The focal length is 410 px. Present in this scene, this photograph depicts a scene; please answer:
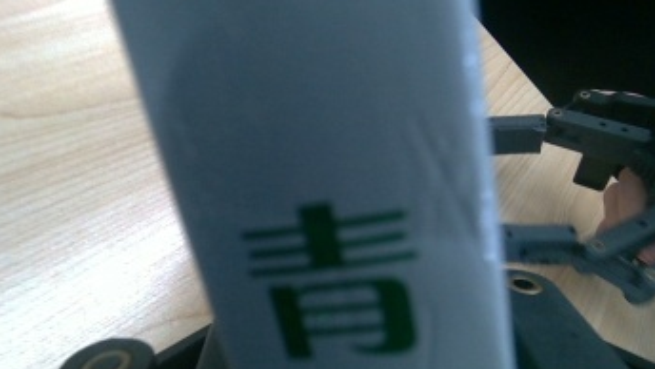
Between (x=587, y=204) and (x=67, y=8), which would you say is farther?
(x=587, y=204)

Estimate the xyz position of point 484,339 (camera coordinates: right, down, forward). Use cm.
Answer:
(1.9, 1.9, 5.0)

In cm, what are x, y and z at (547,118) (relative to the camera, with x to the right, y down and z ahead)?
(12.2, -3.6, 23.0)

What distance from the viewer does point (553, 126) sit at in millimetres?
228

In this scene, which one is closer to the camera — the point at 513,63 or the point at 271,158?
the point at 271,158

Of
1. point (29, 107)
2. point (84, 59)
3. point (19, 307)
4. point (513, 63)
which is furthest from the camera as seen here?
point (513, 63)

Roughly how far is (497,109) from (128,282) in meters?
0.29

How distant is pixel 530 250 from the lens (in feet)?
0.62

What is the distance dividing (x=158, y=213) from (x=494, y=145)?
18.4cm

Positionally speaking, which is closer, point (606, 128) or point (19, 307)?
point (19, 307)

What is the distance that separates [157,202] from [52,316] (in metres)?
0.06

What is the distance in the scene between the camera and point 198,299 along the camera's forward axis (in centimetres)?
15.9

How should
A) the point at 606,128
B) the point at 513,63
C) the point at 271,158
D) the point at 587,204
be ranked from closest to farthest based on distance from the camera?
the point at 271,158 < the point at 606,128 < the point at 587,204 < the point at 513,63

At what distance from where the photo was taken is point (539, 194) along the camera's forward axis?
1.008 ft

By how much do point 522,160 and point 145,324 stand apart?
284 mm

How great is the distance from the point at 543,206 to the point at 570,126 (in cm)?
9.7

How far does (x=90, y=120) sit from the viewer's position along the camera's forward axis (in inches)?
6.75

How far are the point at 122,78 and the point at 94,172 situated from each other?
0.05 meters

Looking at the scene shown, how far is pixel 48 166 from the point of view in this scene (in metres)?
0.16

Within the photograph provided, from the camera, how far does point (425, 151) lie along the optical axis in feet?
0.14

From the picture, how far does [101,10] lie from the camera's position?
19.9 centimetres

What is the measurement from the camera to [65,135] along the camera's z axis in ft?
0.54

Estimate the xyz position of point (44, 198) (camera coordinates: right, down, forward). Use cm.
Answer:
(-10.4, 0.5, 15.0)
